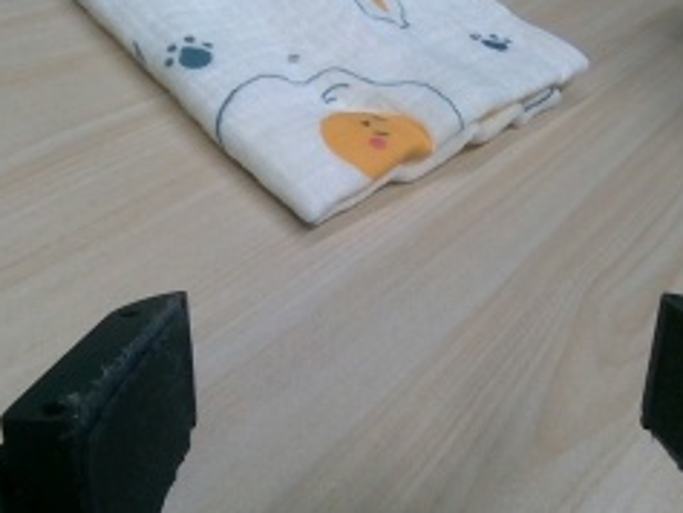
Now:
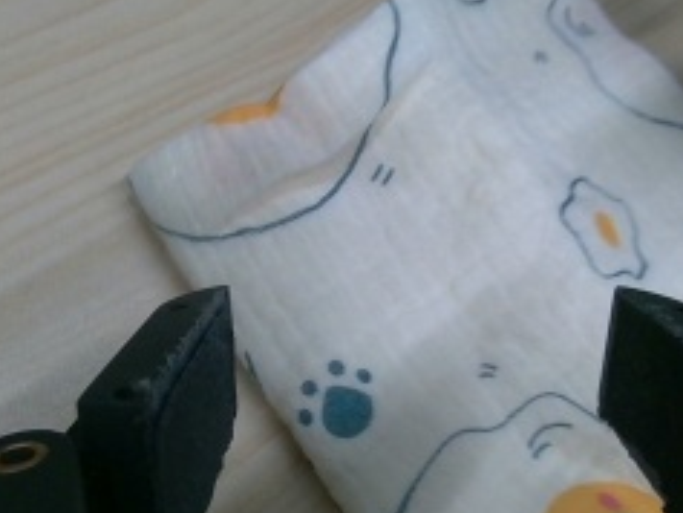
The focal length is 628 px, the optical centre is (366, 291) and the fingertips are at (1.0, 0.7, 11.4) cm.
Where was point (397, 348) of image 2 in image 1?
[232, 38]
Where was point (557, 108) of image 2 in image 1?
out of view
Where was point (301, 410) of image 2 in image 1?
[166, 59]
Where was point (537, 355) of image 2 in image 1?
[326, 51]
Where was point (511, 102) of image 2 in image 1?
out of view
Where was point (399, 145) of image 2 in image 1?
out of view
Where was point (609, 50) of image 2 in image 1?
out of view
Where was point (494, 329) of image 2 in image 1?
[298, 39]
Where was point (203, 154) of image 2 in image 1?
out of view
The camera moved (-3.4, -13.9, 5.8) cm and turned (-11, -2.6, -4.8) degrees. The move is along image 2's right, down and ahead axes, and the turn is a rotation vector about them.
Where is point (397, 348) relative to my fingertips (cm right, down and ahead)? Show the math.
Same point in image 1: (232, 38)
Lens distortion: small
Without the rotation = (232, 38) rotated by (11, 2.6, 4.8) degrees = (278, -124)
Parallax in y = -124 - 348 = -472 px
Pixels from centre = -124 - 291 = -415 px
Depth = (focal length * move down - pixels from centre * move ahead) / parallax = (628 * (-13.9) - (-415) * 5.8) / (-472) = (-8729.2 - (-2407)) / (-472) = -6322.2 / (-472) = 13.4 cm
Right of the camera = (x - centre x) * depth / focal length = (397 - 366) * 13.4 / 628 = 0.7 cm
Down from the camera = (y - centre y) * depth / focal length = (348 - 291) * 13.4 / 628 = 1.2 cm
From the fingertips = (right, down, depth) - fingertips = (0.7, 1.2, 13.4) - (1.0, 0.7, 11.4) = (-0.3, 0.5, 2.0) cm
Between the fingers? no
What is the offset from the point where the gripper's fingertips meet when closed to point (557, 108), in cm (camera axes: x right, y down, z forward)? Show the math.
Same point in image 1: out of view, so can't triangulate
Estimated depth: about 17.2 cm
Right of the camera = (x - centre x) * depth / focal length = (557 - 366) * 17.2 / 628 = 5.2 cm
Down from the camera = (y - centre y) * depth / focal length = (108 - 291) * 17.2 / 628 = -5.0 cm
From the fingertips = (right, down, depth) - fingertips = (5.2, -5.0, 17.2) - (1.0, 0.7, 11.4) = (4.2, -5.7, 5.8) cm
Between the fingers? no
